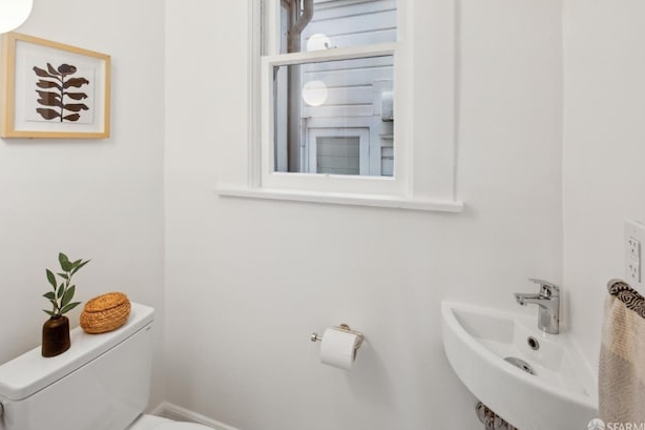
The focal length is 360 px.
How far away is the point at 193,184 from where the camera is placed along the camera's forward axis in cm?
162

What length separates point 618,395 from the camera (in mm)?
498

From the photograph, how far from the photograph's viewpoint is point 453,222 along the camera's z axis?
1.20 meters

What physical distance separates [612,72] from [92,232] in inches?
65.3

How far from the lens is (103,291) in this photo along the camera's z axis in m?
1.43

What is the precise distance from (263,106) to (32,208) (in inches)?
35.2

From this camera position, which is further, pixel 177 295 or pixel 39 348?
pixel 177 295

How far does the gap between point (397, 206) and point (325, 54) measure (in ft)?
2.21

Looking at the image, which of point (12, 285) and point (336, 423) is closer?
point (12, 285)

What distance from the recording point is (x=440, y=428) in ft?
4.10

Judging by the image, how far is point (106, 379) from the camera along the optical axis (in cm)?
115

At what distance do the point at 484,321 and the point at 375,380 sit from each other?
0.46 metres

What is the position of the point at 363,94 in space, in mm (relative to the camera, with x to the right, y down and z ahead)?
(162, -471, 1400)

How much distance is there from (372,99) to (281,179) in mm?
489

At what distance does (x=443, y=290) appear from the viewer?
1230mm

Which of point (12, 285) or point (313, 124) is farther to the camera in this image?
point (313, 124)

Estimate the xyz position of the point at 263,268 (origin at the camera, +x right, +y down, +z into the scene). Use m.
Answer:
(-0.25, 0.22, 1.50)

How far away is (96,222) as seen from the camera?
1.39m

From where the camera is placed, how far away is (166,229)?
169 cm

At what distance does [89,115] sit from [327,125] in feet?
2.93

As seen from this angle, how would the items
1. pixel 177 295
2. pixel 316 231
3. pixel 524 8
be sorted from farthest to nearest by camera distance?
1. pixel 177 295
2. pixel 316 231
3. pixel 524 8

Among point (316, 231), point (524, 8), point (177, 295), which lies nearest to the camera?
point (524, 8)

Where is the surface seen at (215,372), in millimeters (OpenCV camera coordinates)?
(-481, 712, 1629)
